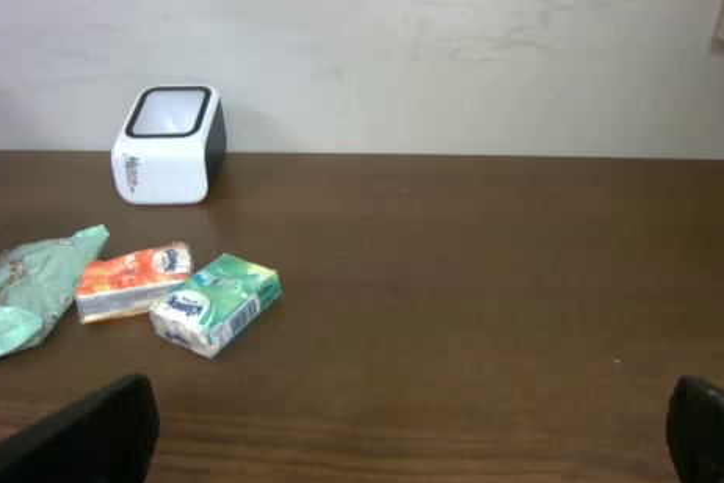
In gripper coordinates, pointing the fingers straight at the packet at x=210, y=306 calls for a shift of 12.9 centimetres left and 12.0 centimetres down.
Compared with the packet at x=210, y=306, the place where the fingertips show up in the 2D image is lower.
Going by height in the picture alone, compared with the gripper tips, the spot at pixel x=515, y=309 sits higher.
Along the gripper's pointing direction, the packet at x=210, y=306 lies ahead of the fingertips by 20.4 centimetres.
